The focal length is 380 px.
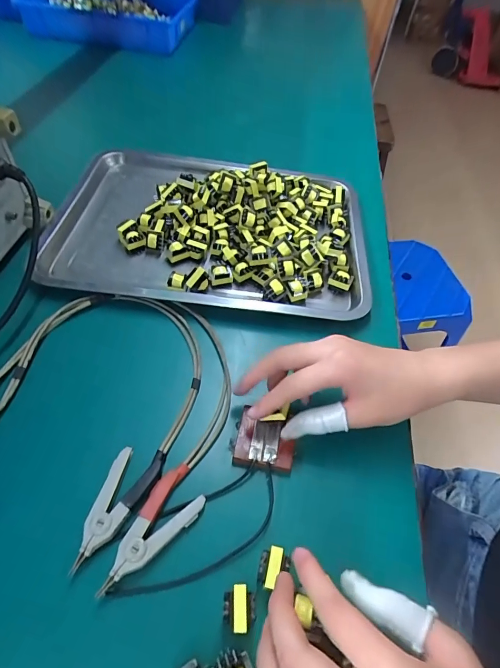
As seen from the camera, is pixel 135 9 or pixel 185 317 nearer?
pixel 185 317

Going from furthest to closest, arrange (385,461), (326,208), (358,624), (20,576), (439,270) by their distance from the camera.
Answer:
(439,270) > (326,208) > (20,576) > (385,461) > (358,624)

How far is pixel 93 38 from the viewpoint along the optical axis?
923 millimetres

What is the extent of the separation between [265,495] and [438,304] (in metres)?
0.724

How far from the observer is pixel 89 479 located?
36.6 centimetres

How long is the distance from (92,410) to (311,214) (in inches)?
14.02

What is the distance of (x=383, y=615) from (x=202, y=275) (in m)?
0.326

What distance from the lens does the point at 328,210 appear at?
50.6 centimetres

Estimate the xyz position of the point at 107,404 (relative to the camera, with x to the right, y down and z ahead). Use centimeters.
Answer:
(-14.6, 7.2, 38.3)

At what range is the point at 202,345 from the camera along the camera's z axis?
1.255 ft

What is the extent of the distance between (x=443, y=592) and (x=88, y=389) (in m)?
0.383

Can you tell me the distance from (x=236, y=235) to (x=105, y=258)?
16.1 cm

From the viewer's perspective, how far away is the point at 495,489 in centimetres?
41.4

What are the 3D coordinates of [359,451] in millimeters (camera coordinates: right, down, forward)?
(93, 99, 319)

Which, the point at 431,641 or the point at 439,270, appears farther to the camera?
the point at 439,270

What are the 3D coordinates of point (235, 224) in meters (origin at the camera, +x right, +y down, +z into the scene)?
(-0.018, -0.139, 0.475)

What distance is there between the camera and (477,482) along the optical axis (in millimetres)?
428

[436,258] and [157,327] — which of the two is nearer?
[157,327]

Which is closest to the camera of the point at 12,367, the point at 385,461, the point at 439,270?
the point at 385,461

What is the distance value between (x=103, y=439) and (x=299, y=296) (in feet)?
0.828

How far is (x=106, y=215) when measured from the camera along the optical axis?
0.496m

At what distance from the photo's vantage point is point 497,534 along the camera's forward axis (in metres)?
0.350

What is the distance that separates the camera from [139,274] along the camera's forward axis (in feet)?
1.437
